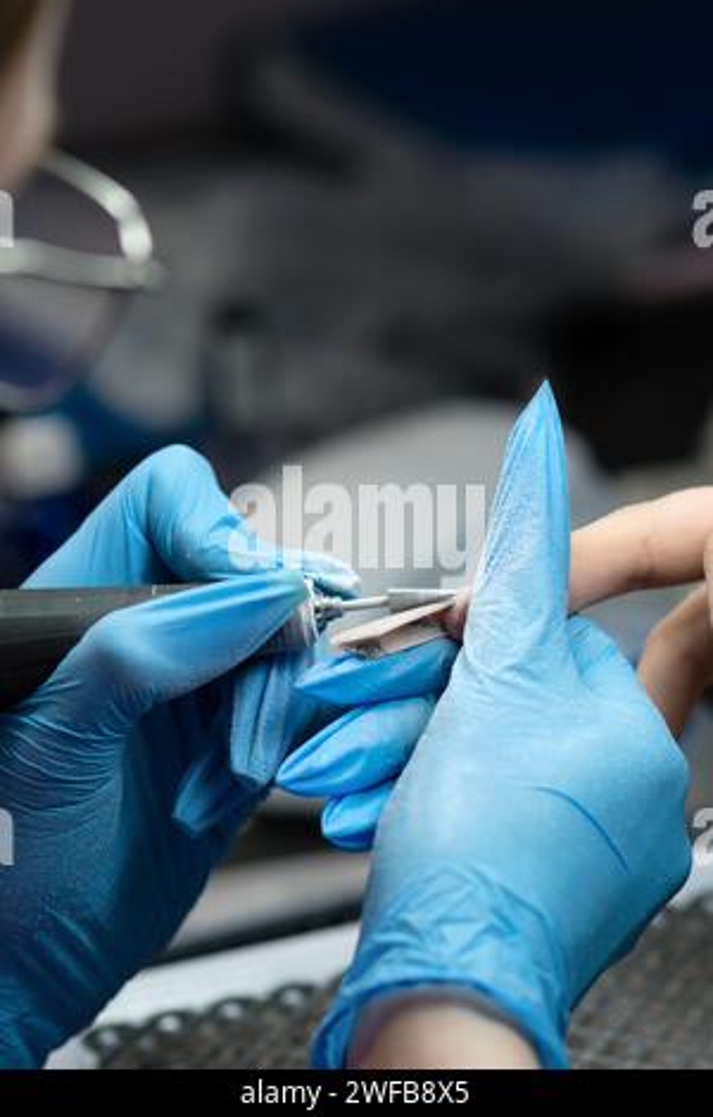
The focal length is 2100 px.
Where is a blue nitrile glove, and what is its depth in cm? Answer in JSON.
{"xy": [524, 792], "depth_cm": 63.0}
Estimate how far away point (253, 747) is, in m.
0.707
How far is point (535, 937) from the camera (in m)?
0.610
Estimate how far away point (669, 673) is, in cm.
74.9
